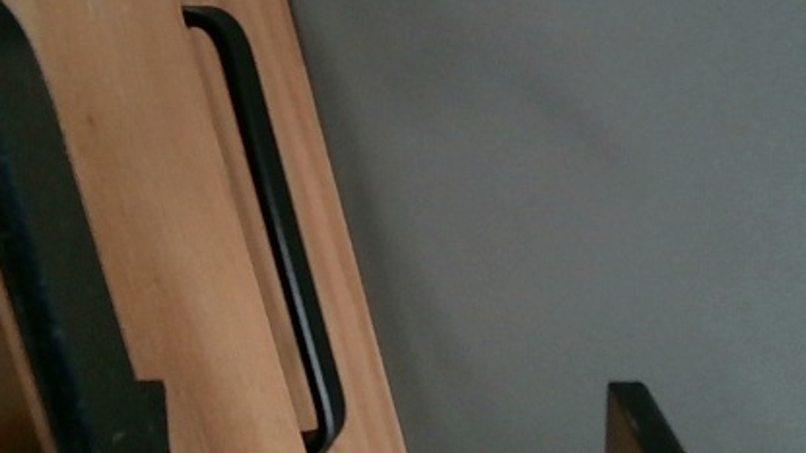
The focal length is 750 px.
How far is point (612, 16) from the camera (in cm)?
34.4
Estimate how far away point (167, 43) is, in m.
0.21
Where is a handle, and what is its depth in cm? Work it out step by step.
Location: (228, 35)
Endpoints: (209, 5), (333, 441)
Span in pixels = sqrt((333 - 209)^2 + (441 - 5)^2) = 453 px
Actual span ≈ 16.4 cm
Distance = focal length * actual span / span in pixels = 750 * 16.4 / 453 = 27.2 cm
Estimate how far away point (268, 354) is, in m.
0.22
